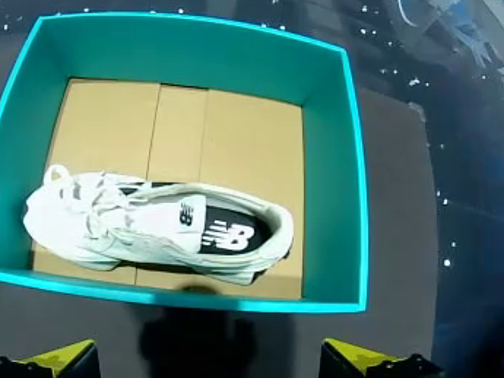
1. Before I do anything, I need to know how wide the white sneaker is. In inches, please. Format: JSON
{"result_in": 3.1}
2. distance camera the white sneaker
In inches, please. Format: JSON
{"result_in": 10.9}
